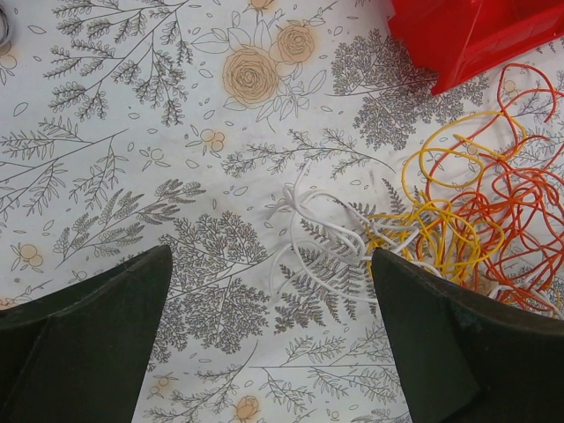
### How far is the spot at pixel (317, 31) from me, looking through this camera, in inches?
9.8 inches

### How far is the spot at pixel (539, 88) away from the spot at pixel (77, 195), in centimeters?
37.0 centimeters

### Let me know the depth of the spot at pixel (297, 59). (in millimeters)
247 millimeters

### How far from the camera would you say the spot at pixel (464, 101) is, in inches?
10.8 inches

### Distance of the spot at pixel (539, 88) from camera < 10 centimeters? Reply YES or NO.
NO

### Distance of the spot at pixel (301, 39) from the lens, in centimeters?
24.6 centimeters

